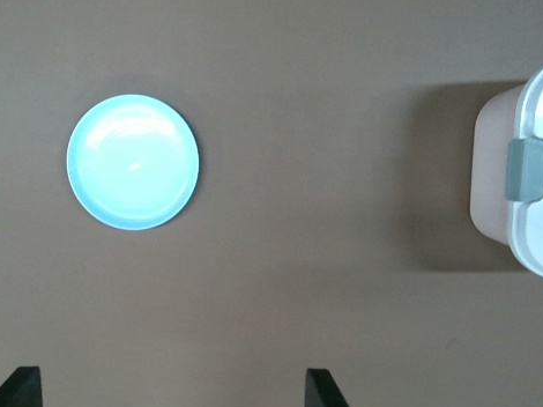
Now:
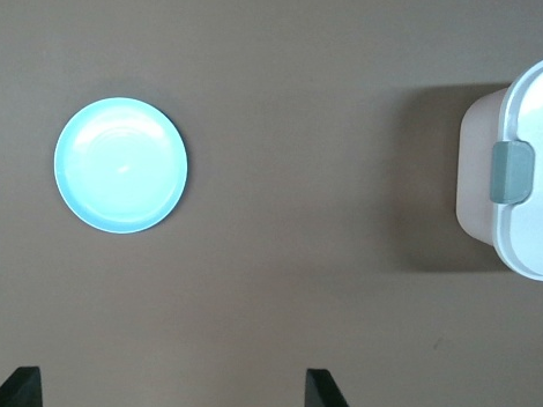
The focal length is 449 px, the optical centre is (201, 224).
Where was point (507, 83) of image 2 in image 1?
[524, 81]
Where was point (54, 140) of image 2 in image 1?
[67, 137]
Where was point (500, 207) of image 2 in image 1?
[516, 205]
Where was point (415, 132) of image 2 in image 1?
[428, 130]
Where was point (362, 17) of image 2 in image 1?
[375, 14]
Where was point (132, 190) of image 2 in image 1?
[143, 187]
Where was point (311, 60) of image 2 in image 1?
[324, 57]
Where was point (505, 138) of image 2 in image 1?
[521, 135]
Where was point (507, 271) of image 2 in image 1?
[523, 270]
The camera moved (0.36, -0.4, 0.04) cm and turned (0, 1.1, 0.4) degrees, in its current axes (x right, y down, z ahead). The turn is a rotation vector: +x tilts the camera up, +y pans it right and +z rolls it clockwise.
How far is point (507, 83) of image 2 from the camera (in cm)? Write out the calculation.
In image 1: (524, 81)
Lens distortion: small
Without the rotation = (524, 81) rotated by (0, -1.1, -0.4) degrees = (510, 81)
Parallax in x = 510 − 507 = 3 px, too small to triangulate
Estimated depth ≈ 59.5 cm
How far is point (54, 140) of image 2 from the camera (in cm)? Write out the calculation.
In image 1: (67, 137)
Lens distortion: small
Without the rotation = (67, 137) rotated by (0, -1.1, -0.4) degrees = (57, 137)
Parallax in x = 57 − 54 = 3 px, too small to triangulate
Estimated depth ≈ 63.4 cm
